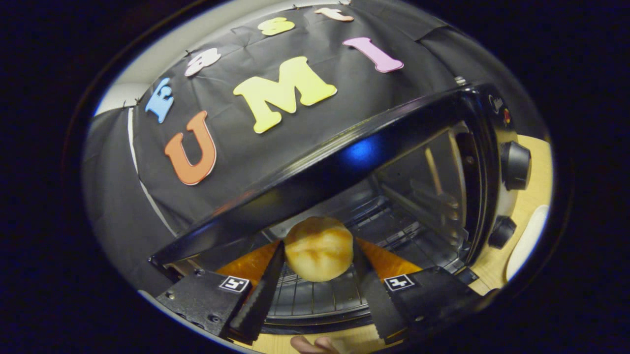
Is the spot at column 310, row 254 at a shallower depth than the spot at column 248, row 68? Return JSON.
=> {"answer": true}
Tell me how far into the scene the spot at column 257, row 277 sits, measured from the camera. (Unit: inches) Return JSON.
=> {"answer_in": 3.1}
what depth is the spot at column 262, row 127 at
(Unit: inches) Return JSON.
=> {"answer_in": 20.7}
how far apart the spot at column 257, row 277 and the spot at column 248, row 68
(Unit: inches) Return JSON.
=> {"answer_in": 31.0}
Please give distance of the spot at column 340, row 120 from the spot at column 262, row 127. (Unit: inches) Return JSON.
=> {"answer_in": 11.2}
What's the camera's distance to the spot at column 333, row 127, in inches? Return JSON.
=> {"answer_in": 20.8}
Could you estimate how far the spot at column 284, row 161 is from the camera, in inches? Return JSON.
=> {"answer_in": 21.6}
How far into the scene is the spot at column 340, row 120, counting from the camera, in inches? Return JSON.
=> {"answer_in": 20.6}
